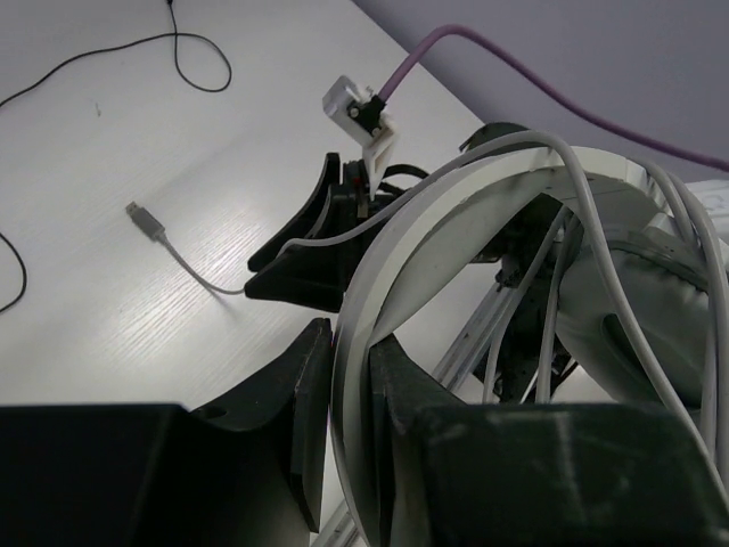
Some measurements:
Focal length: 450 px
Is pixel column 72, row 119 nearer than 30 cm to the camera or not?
Nope

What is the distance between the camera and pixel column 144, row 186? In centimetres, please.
About 51.0 cm

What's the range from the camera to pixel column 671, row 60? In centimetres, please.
About 55.1 cm

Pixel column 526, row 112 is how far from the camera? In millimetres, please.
About 707 mm

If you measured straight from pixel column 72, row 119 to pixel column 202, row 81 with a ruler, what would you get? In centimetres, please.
About 16.4 cm

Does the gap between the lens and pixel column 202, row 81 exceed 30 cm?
Yep

